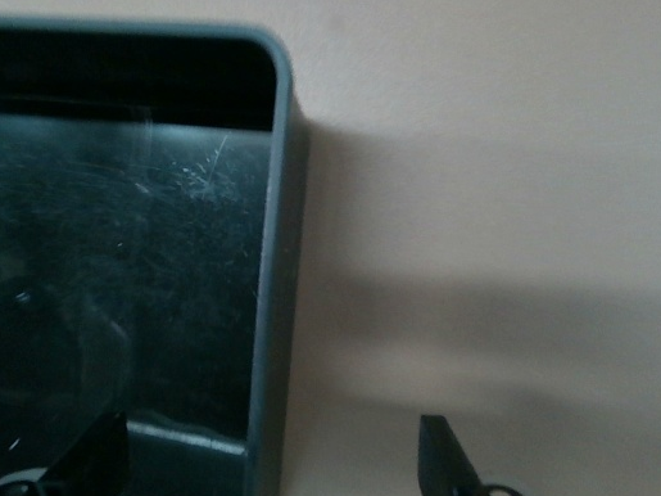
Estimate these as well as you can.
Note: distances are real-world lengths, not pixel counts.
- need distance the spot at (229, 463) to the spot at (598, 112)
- 249 mm.
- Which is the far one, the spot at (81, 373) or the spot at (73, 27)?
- The spot at (81, 373).
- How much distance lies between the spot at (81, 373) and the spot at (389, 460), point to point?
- 170 mm.
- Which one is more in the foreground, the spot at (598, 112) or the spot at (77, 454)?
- The spot at (77, 454).
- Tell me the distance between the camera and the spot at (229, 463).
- 257 mm.
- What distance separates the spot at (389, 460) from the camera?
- 257 mm.
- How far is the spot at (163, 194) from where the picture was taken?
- 247 mm.
